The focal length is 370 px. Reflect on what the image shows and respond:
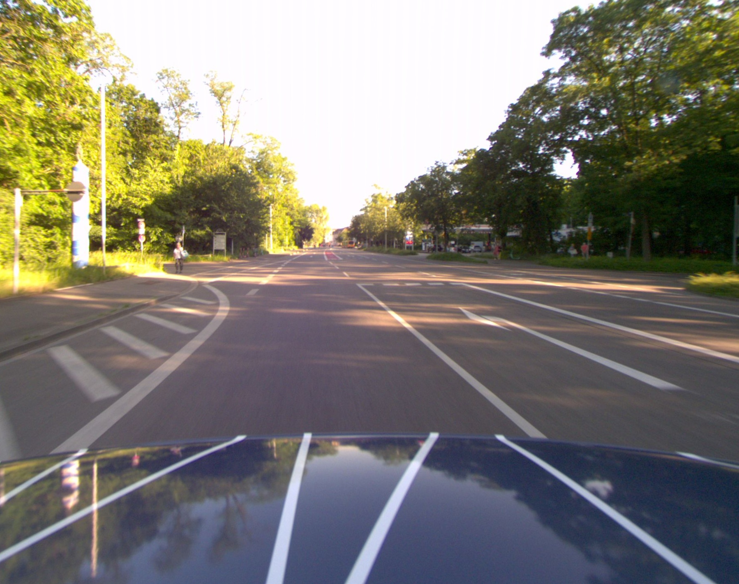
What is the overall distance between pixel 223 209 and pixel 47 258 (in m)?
19.1

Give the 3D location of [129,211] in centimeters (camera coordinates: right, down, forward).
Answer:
(-2190, -722, 3040)

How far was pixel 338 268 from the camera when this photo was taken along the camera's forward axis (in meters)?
23.8

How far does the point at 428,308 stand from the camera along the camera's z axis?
32.6 ft

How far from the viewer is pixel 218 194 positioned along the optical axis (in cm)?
3191

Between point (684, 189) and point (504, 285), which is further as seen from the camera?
point (684, 189)

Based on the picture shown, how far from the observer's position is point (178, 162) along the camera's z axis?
1552 inches

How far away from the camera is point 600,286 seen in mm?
17457

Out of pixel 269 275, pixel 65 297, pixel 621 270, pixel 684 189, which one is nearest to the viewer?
pixel 65 297

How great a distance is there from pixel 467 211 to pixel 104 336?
113 feet

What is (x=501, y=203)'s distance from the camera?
39787 mm

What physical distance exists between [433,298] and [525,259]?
30.4 m

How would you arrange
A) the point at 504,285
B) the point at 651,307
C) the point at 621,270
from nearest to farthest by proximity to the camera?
the point at 651,307 < the point at 504,285 < the point at 621,270

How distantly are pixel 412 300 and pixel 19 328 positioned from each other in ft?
30.7

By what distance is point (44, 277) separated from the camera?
1092cm

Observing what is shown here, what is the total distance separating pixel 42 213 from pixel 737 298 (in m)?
25.0

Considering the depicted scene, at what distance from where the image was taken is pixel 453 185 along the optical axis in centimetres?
3699

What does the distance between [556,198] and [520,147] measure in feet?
30.0

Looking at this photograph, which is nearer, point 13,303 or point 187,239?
point 13,303

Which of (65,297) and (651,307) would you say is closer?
(65,297)

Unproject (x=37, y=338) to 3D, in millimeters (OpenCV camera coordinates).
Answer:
(-6042, 874, 6037)

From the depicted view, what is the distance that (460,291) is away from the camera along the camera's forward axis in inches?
527

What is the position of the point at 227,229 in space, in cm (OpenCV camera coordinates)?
(-1315, -564, 3237)
